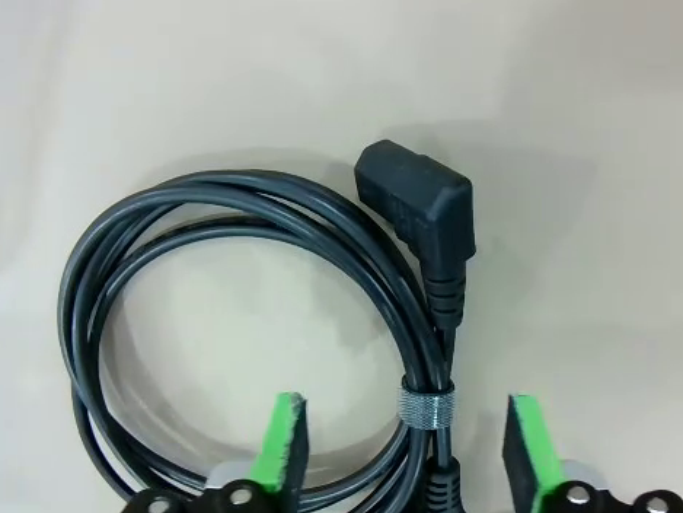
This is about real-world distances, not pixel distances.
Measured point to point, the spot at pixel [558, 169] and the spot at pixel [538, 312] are 0.05 m apart.
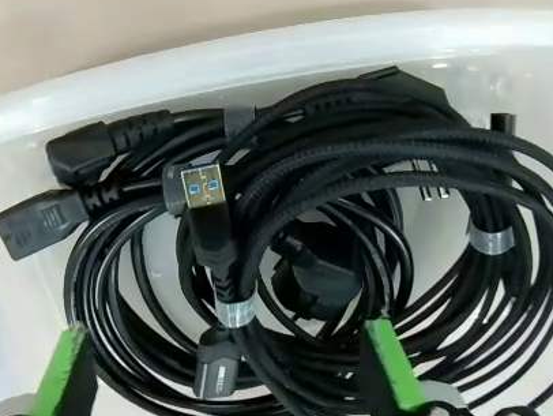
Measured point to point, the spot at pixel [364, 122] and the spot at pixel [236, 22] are 0.08 m apart.
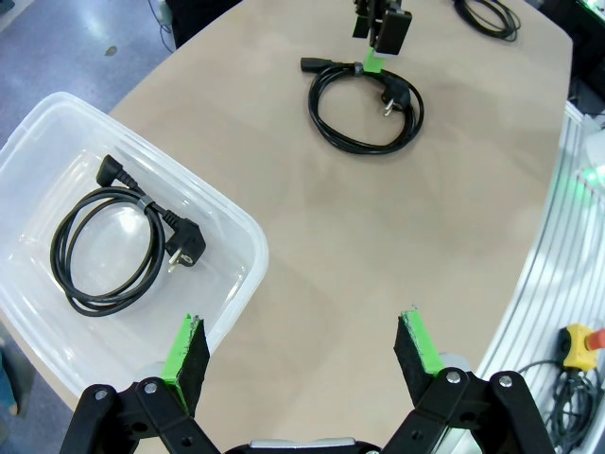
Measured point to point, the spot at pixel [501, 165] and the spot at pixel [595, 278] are 0.43 m apart.
